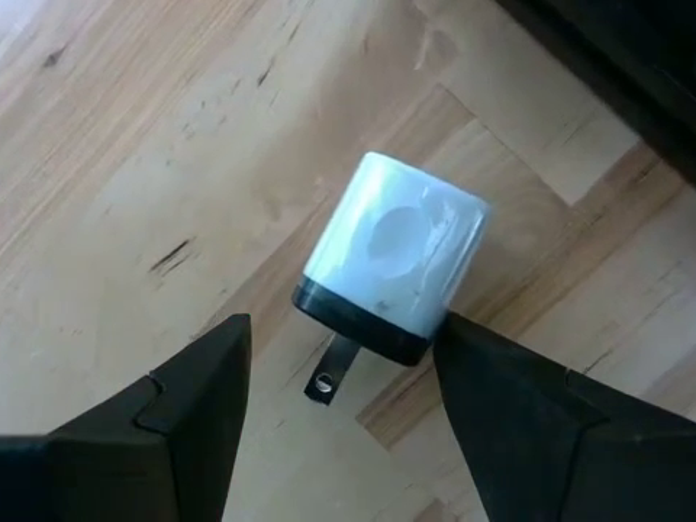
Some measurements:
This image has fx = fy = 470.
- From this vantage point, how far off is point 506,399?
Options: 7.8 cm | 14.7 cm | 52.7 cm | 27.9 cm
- 7.8 cm
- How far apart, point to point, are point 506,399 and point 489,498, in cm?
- 2.1 cm
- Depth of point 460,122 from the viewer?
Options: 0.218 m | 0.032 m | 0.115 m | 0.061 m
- 0.115 m
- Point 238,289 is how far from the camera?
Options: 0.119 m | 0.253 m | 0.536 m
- 0.119 m
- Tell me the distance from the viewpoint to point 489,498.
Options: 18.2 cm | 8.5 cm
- 8.5 cm
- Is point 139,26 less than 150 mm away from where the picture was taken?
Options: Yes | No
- Yes
